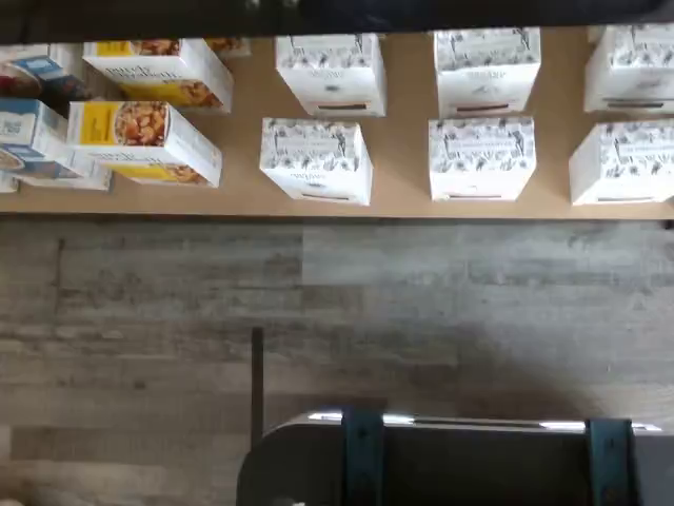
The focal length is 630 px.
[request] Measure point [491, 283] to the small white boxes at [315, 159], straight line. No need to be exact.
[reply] I get 365 mm.
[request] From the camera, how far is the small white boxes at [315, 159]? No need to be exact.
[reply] Maybe 776 mm.
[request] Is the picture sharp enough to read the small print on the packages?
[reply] No, it's a bit blurry
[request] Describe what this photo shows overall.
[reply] The view looks down at a tan shelf holding rows of boxes, some with yellow or blue designs and food pictures, others white with a dark pattern on top. Below the shelf is a grey-brown floor with a wood-plank look. A dark object with shiny edges sits at the bottom of the view.
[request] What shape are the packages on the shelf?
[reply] Rectangular boxes
